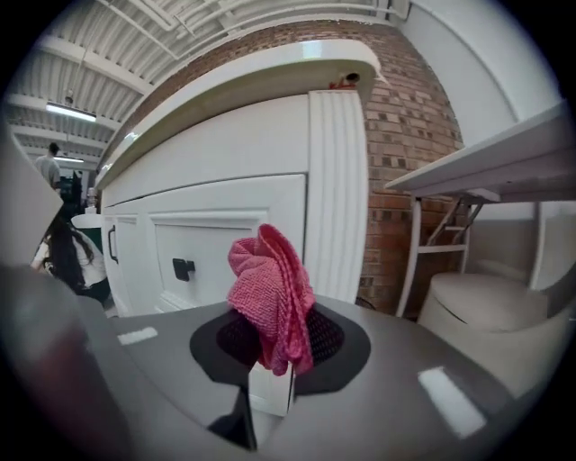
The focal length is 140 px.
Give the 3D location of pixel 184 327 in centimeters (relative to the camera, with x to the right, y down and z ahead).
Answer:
(-4.8, 4.7, 4.6)

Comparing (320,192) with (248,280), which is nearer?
(248,280)

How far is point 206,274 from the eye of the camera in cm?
15.6

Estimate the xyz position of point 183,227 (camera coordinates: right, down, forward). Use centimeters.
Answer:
(-14.2, 0.0, 16.0)

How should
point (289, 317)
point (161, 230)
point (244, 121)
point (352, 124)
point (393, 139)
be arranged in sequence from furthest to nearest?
1. point (393, 139)
2. point (161, 230)
3. point (244, 121)
4. point (352, 124)
5. point (289, 317)

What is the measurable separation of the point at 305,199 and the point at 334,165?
0.129ft

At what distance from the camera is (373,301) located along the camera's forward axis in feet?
1.766

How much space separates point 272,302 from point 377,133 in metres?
0.766

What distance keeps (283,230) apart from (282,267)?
0.049 m

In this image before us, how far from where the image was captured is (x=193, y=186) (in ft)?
0.481

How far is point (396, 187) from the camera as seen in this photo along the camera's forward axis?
0.401 meters

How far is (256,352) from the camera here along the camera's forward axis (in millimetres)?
76

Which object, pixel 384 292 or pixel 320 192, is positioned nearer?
pixel 320 192

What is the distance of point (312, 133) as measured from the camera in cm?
11.0

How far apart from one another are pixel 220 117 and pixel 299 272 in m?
0.197

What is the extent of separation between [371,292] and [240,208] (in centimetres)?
67.9

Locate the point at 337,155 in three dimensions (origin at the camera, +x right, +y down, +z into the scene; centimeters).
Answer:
(4.4, -6.3, 10.7)

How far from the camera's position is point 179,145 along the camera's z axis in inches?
6.05

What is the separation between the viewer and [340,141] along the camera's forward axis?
0.344 ft

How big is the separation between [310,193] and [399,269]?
663mm

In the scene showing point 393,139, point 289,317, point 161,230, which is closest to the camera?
point 289,317

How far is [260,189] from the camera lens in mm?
126

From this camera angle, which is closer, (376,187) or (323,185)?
(323,185)
